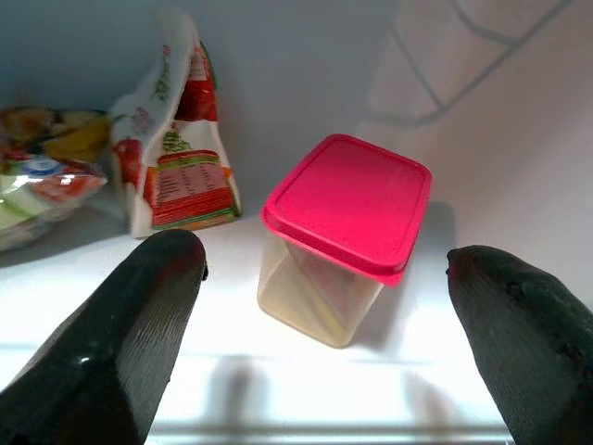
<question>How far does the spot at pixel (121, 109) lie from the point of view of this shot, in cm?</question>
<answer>21.9 cm.</answer>
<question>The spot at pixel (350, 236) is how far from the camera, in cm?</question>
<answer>14.6 cm.</answer>
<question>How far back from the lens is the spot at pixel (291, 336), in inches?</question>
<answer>7.1 in.</answer>
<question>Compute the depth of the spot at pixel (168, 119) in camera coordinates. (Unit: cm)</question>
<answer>18.2 cm.</answer>
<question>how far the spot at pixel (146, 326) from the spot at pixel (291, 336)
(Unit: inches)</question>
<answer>4.8 in.</answer>
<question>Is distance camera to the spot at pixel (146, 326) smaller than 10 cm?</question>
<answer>Yes.</answer>
